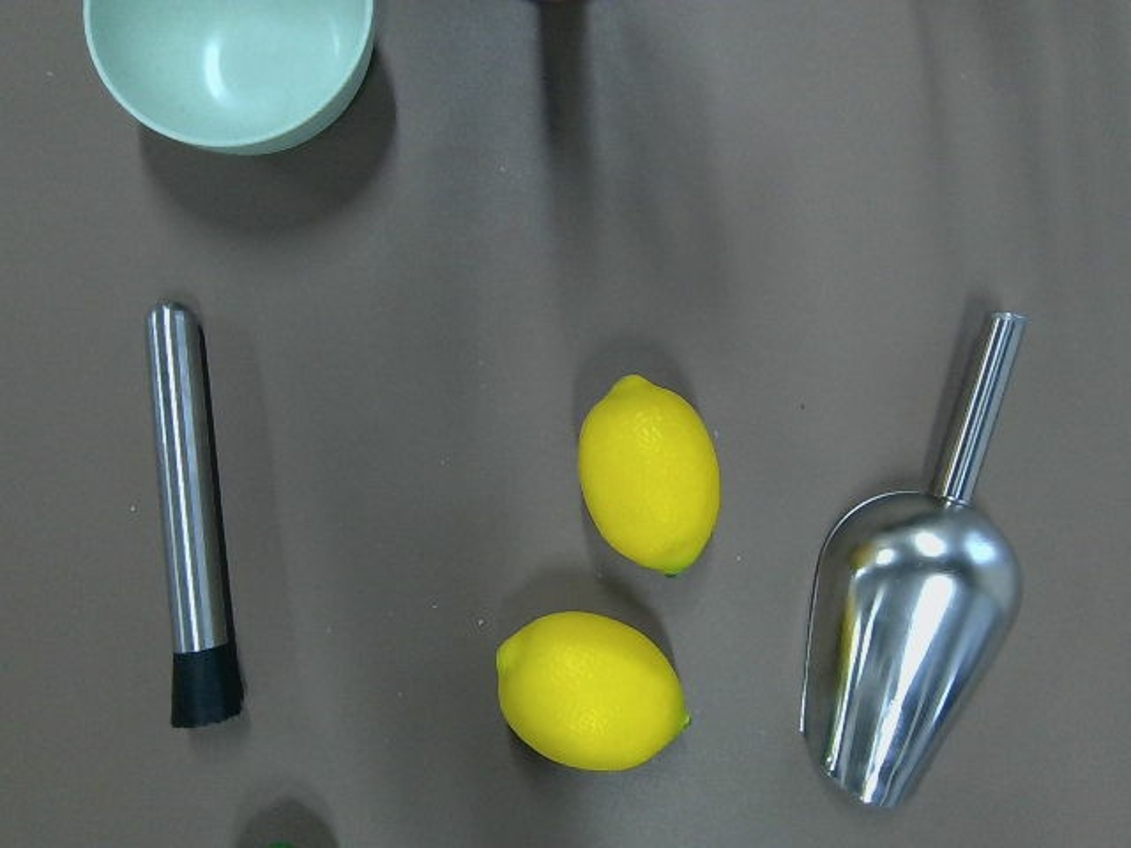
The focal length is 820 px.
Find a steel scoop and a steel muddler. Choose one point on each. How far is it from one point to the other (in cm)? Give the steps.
Steel scoop: pixel (910, 654), depth ≈ 38.3 cm
Steel muddler: pixel (188, 502), depth ≈ 40.0 cm
Gap across the image ≈ 35.4 cm
Depth gap = 40.0 - 38.3 = 1.7 cm
Straight-line distance = √(gap across the image² + depth gap²) = √(35.4² + 1.7²) = 35.4 cm
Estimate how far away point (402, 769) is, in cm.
40.9
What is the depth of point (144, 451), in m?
0.420
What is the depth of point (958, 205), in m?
0.418
